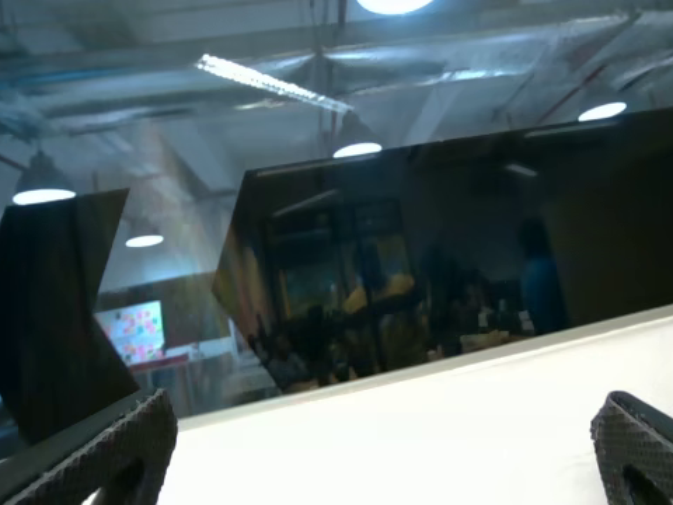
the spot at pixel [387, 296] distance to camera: 0.89m
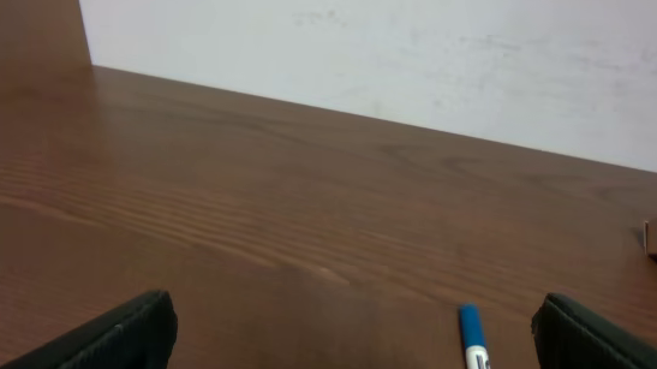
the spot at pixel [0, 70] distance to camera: 0.57m
